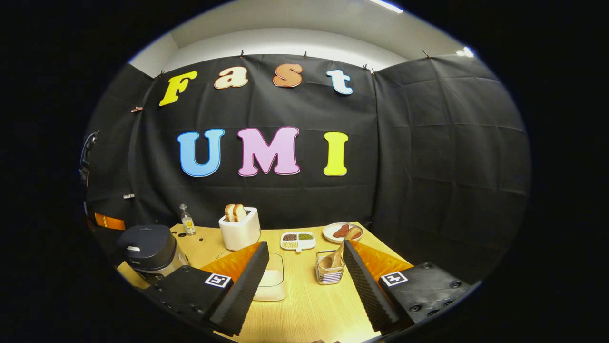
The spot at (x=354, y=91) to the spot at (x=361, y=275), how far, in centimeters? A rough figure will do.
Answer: 133 centimeters
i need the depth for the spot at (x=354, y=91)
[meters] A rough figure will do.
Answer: 1.03 meters
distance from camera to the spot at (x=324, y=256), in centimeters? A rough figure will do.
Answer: 42 centimeters
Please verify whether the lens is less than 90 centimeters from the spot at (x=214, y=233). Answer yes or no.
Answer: yes
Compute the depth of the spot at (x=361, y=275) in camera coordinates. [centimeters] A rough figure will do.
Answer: 8 centimeters
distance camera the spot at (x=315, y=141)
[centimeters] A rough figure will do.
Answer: 93 centimeters
